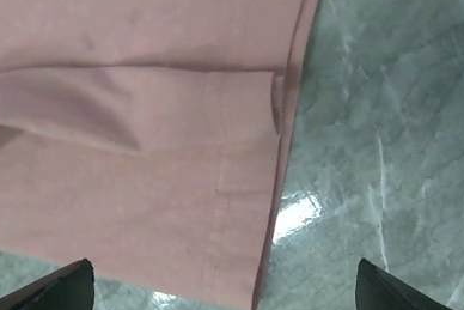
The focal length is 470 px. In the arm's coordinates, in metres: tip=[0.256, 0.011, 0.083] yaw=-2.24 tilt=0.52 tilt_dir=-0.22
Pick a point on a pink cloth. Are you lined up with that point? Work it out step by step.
Pink cloth: pixel (66, 97)
Spot straight below the gripper: (267, 195)
Gap right in the picture: about -0.093 m
Gap up in the picture: about 0.041 m
Picture right, in the arm's axes = (cos(yaw), sin(yaw)) = (cos(-2.24), sin(-2.24)) = (-0.620, -0.784)
Picture up, in the arm's axes = (-sin(yaw), cos(yaw)) = (0.784, -0.620)
Move = gap right * picture right + gap up * picture up = -0.093 * (-0.620, -0.784) + 0.041 * (0.784, -0.620) = (0.090, 0.047) m
New position = tip + move = (0.256, 0.011) + (0.090, 0.047) = (0.346, 0.058) m
Distance to move = sqrt(0.090^2 + 0.047^2) = 0.102 m
Lined up (within 0.02 m)? 0.102 >= 0.02, so no
